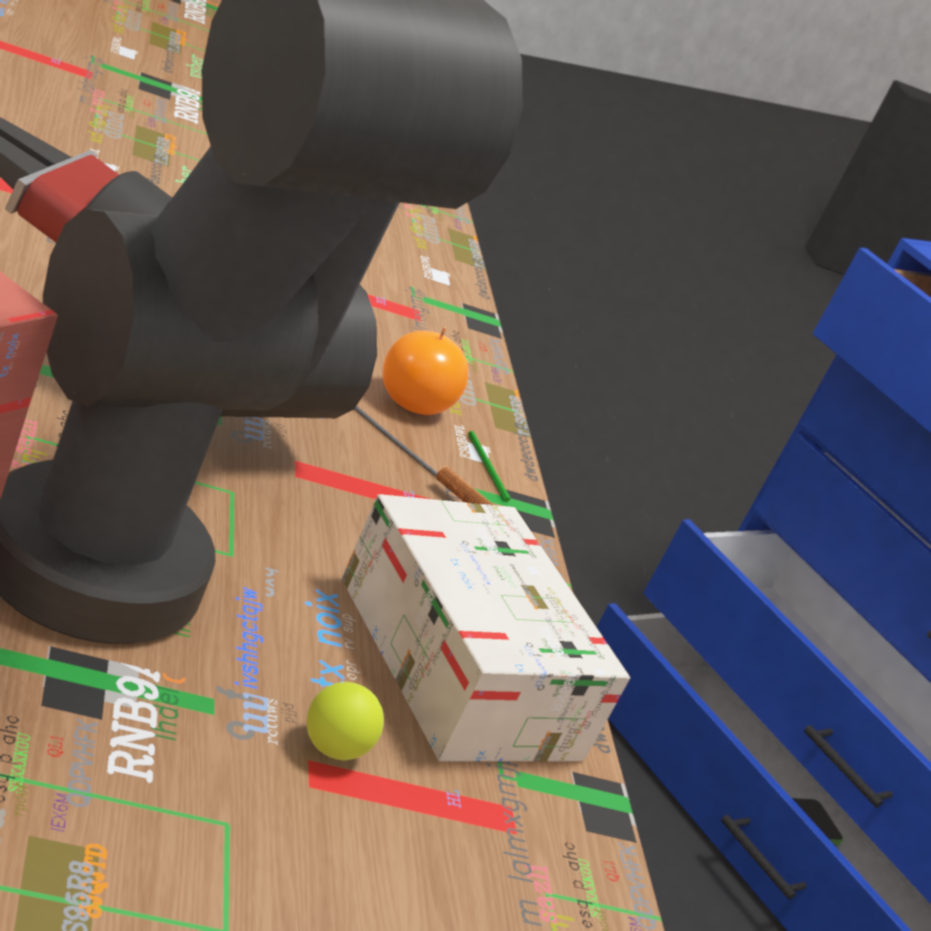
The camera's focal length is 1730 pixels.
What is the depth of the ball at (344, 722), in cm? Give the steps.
True size ≈ 3.9 cm
Endpoints: (344, 682), (344, 759)
Apparent size = 759 - 682 = 77 px
Depth = focal length · true size / apparent size = 1730 · 3.9 / 77 = 87.6 cm
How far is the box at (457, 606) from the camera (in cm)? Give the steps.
True size ≈ 18.5 cm
Endpoints: (382, 495), (562, 761)
Apparent size = √((562 - 382)² + (761 - 495)²) = 321 px
Depth = focal length · true size / apparent size = 1730 · 18.5 / 321 = 99.7 cm
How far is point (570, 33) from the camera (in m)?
4.736
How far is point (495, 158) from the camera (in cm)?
75.5
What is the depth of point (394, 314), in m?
1.395
